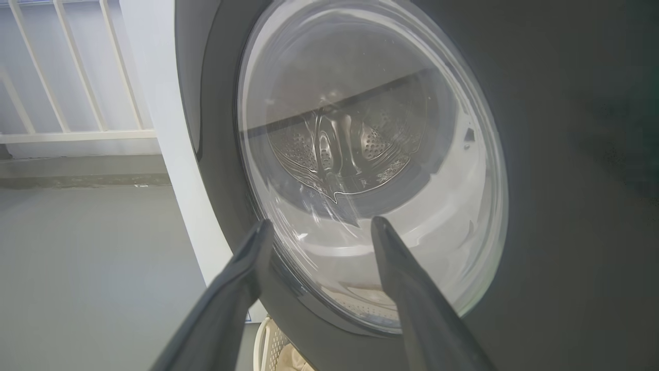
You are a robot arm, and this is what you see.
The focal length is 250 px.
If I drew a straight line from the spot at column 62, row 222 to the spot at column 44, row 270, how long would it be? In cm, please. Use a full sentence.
A straight line from the spot at column 62, row 222 to the spot at column 44, row 270 would be 27.2 cm long.
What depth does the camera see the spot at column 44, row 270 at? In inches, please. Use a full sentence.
The z-distance from the camera to the spot at column 44, row 270 is 27.8 in.
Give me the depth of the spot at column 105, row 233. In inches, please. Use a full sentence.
Looking through the camera, the spot at column 105, row 233 is about 34.0 in away.
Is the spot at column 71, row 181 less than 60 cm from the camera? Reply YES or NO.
NO.
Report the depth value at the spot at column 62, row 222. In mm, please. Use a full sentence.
The spot at column 62, row 222 sits 907 mm from the camera.
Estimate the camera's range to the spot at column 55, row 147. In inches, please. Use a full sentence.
The spot at column 55, row 147 sits 45.2 in from the camera.
